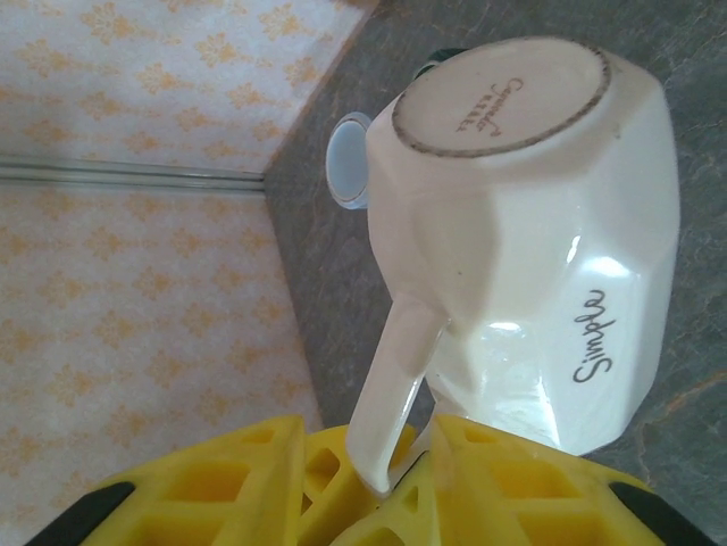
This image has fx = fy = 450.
The 3D distance between the point at column 450, row 470 and the point at column 302, row 320 comes to 708 mm.
Depth comparison of the point at column 700, row 19 and the point at column 349, row 386: the farther is the point at column 349, row 386.
Of the point at column 676, row 435 and the point at column 302, row 320, the more remote from the camera is the point at column 302, row 320.
The camera's distance to the point at column 450, row 470 comes out to 75 mm.
From the lens, the point at column 98, row 281 is about 679 mm away.
The point at column 579, row 466 appears at a camera distance of 68 mm.
In the real scene, the point at column 676, row 435 and the point at column 349, row 386 are separated by 431 mm, point to point.
